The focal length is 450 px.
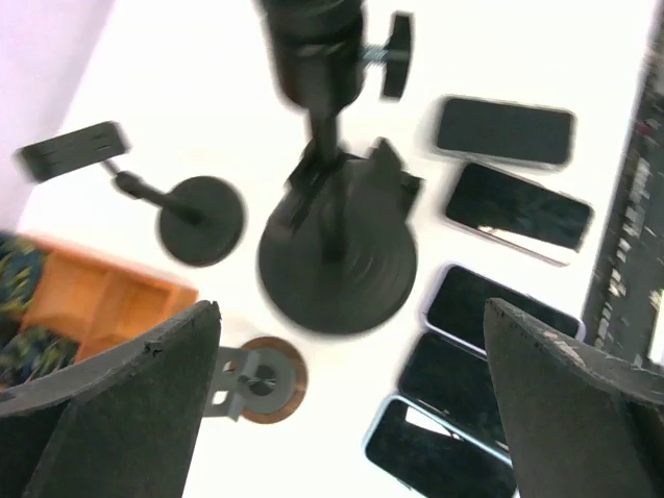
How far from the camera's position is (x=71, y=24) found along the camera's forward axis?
0.627m

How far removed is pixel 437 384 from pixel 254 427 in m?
0.205

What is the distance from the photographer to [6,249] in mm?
554

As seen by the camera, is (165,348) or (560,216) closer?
(165,348)

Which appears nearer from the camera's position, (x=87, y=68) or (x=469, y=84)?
(x=469, y=84)

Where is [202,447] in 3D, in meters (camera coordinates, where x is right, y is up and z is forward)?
(-0.143, -0.221, 0.507)

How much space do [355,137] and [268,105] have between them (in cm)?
12.4

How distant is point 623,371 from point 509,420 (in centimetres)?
4.3

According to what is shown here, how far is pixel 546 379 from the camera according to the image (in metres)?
0.095

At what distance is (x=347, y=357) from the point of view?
48.9 cm

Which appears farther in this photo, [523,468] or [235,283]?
[235,283]

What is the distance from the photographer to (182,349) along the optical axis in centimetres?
11.7

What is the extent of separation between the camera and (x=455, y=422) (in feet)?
1.453

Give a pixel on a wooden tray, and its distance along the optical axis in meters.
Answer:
(63,312), 0.573 meters

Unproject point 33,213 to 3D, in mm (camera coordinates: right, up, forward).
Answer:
(-400, 48, 623)

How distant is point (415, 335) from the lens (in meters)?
0.476

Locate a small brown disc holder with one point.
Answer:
[256,365]

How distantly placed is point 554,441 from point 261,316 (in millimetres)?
450

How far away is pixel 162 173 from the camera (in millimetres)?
589
